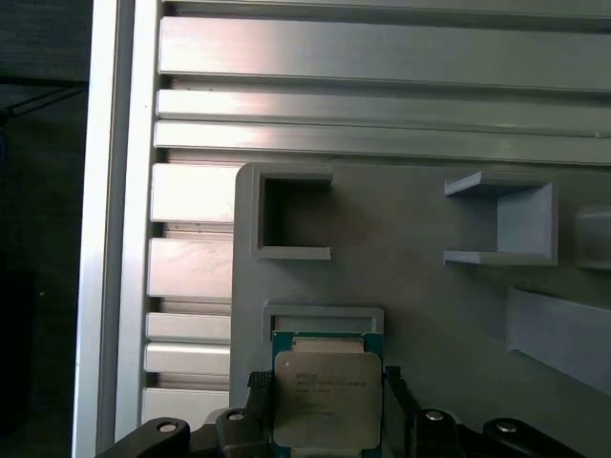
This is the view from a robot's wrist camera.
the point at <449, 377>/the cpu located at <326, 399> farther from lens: the point at <449, 377>
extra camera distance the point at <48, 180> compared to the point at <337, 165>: 86 cm
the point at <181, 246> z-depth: 20 cm
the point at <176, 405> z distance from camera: 20 cm
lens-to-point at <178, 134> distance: 20 cm
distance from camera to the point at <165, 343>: 20 cm
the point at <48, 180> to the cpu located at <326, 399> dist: 119 cm
